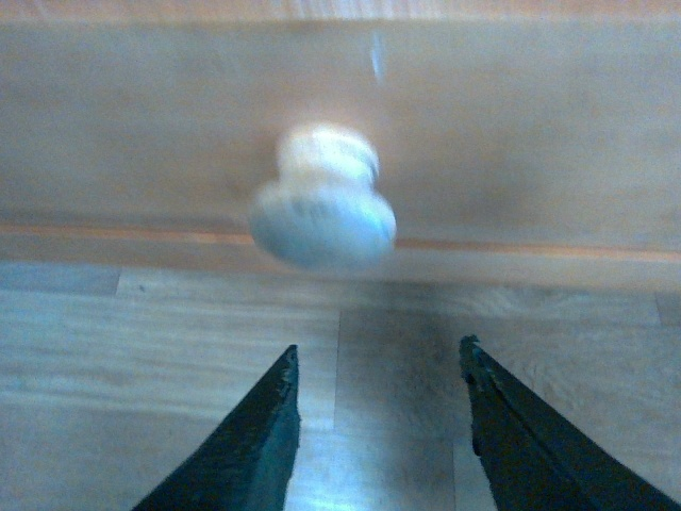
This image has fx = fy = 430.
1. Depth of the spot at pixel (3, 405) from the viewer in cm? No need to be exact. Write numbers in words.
thirty-nine centimetres
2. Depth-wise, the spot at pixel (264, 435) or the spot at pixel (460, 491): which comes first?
the spot at pixel (264, 435)
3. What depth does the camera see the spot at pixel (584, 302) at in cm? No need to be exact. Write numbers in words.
thirty-nine centimetres
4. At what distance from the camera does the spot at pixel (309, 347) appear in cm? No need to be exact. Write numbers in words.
thirty-nine centimetres
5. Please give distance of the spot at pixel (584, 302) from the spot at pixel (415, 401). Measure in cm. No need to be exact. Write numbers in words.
eighteen centimetres
